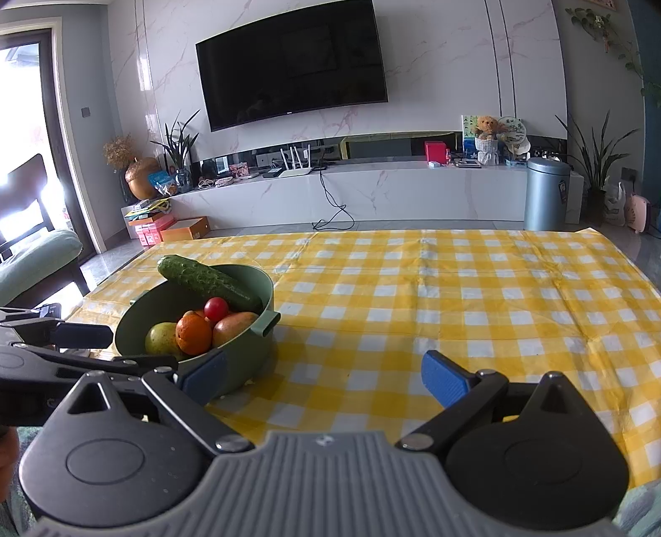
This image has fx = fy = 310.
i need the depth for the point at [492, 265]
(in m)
Approximately 0.459 m.
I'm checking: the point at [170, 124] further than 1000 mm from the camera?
Yes.
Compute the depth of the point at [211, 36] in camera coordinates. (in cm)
Approximately 164.5 cm.
